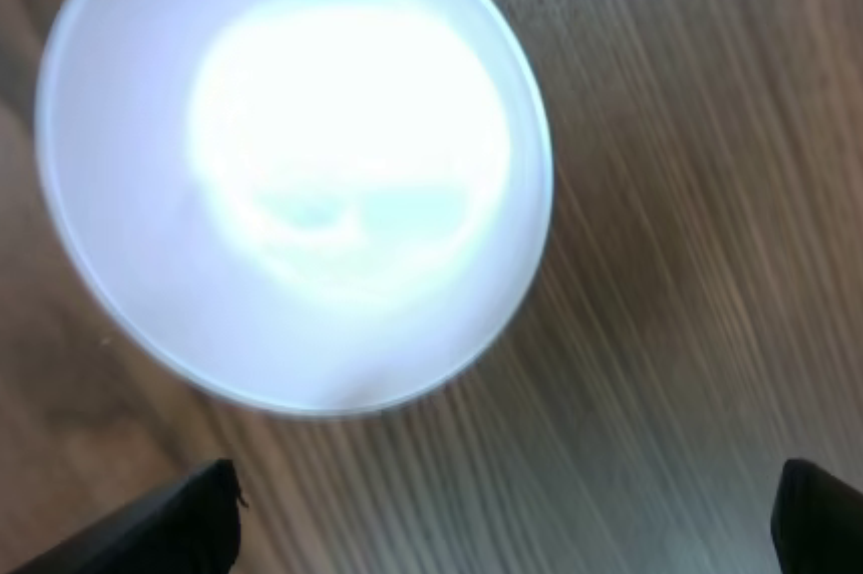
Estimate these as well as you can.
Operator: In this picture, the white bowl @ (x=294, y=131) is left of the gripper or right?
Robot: left
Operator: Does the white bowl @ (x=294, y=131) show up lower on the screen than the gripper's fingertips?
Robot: no
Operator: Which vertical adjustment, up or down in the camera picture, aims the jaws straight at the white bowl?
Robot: up
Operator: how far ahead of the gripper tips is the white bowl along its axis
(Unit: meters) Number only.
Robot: 0.119
